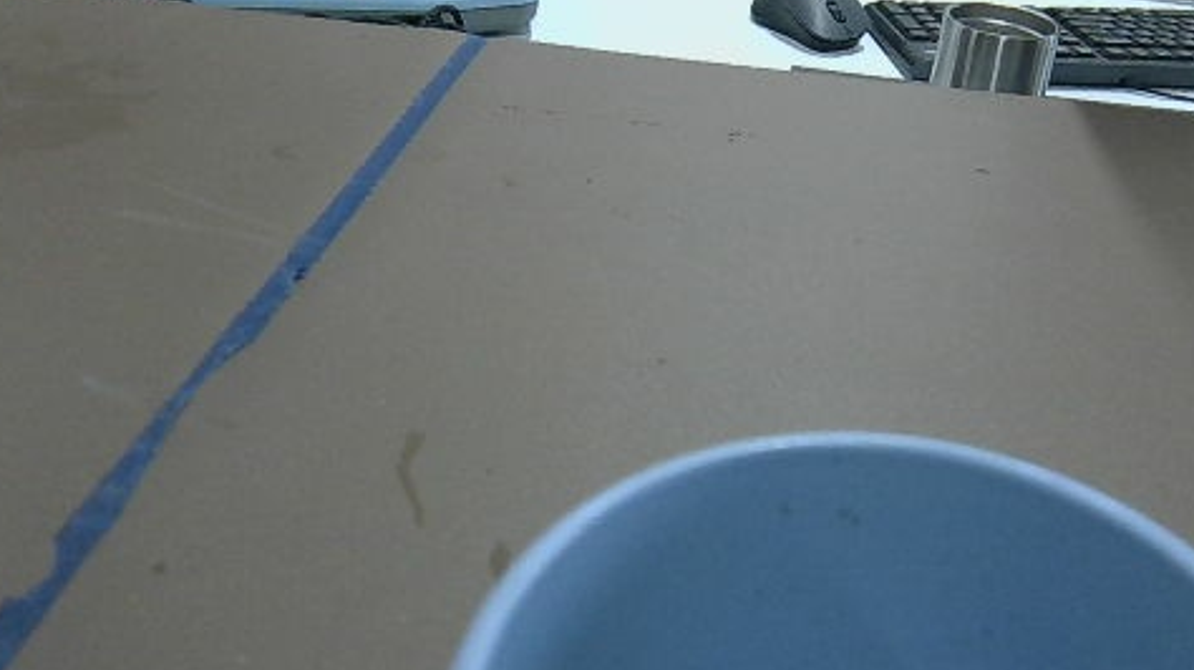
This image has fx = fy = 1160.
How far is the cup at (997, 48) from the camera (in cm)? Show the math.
Actual size: about 5.6 cm
Edge pixels: (939, 41), (1054, 56)
Size in pixels = sqrt((1054 - 939)^2 + (56 - 41)^2) = 116 px
Distance = focal length * actual size / size in pixels = 1160 * 5.6 / 116 = 56.0 cm
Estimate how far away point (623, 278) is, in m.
0.37
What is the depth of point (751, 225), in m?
0.41
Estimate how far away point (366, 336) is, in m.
0.33
